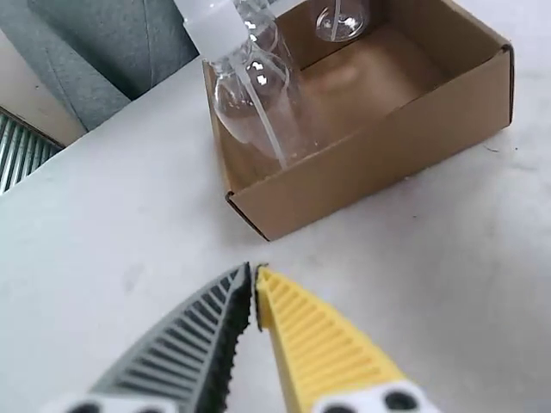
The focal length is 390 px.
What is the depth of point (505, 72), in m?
0.192
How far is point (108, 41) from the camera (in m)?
0.445
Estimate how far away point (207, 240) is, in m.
0.277
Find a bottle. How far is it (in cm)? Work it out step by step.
Pixel: (341, 21)
Edge pixels: (314, 21), (368, 21)
Span in pixels = 368 - 314 = 54 px
Real span ≈ 4.3 cm
Depth = focal length × real span / span in pixels = 390 × 4.3 / 54 = 31.1 cm
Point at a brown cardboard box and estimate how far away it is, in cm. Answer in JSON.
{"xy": [397, 92], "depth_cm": 27.5}
